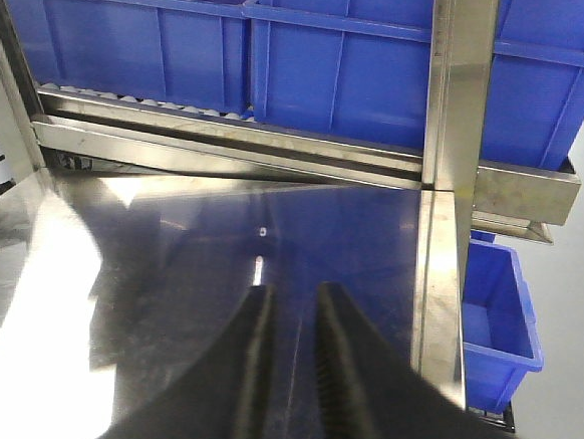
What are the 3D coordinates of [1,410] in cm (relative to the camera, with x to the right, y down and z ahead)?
(-22.3, 14.6, 39.1)

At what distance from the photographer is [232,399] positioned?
7.1cm

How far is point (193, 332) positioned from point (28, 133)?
0.476m

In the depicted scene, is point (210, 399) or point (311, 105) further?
point (311, 105)

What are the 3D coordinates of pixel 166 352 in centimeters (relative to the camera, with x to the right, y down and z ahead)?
(-10.7, 11.3, 43.0)

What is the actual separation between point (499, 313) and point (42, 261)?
1.003 metres

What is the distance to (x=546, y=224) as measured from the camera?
0.712 metres

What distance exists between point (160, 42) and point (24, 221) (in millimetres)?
329

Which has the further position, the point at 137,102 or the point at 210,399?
the point at 137,102

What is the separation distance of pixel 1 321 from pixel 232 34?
0.477 m

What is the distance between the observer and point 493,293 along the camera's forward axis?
4.074ft

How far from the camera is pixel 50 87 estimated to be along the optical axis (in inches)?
30.60

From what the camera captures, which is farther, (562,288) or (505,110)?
(562,288)

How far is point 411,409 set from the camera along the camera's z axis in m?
0.069

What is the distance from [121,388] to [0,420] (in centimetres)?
8.9

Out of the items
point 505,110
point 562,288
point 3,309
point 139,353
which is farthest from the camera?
point 562,288

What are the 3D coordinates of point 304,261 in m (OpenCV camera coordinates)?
(0.013, 0.044, 0.524)

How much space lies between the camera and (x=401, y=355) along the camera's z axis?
1.361 ft

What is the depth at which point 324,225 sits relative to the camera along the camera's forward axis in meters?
0.579

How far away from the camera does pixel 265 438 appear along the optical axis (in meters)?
0.360

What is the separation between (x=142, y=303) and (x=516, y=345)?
0.839 meters

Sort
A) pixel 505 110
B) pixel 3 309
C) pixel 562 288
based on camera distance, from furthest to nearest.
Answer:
pixel 562 288, pixel 505 110, pixel 3 309

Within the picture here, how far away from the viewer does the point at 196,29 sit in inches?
28.51
